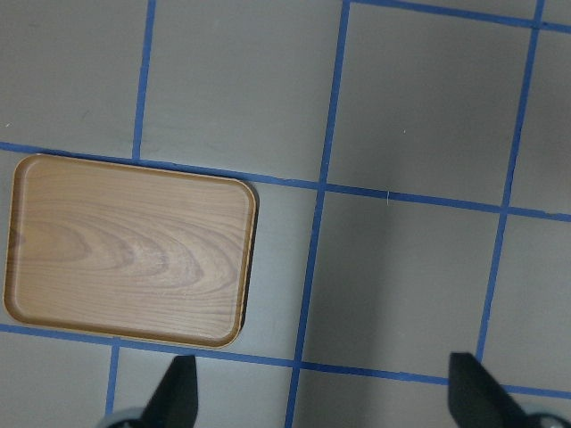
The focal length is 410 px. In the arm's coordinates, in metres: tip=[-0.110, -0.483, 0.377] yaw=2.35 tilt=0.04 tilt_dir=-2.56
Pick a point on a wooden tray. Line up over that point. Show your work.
Wooden tray: at (123, 250)
Spot straight below the gripper: (295, 240)
Gap right in the picture ≈ -0.223 m
Gap up in the picture ≈ -0.010 m
Picture right, in the arm's axes = (cos(yaw), sin(yaw)) = (cos(2.35), sin(2.35)) = (-0.703, 0.711)
Picture up, in the arm's axes = (-sin(yaw), cos(yaw)) = (-0.711, -0.703)
Move = gap right * picture right + gap up * picture up = -0.223 * (-0.703, 0.711) + (-0.010) * (-0.711, -0.703) = (0.164, -0.152) m
Target = tip + move = (-0.110, -0.483) + (0.164, -0.152) = (0.054, -0.635) m
Distance to move = sqrt(0.164^2 + (-0.152)^2) = 0.224 m
Lined up to begin with (within 0.02 m)? 0.224 >= 0.02, so no
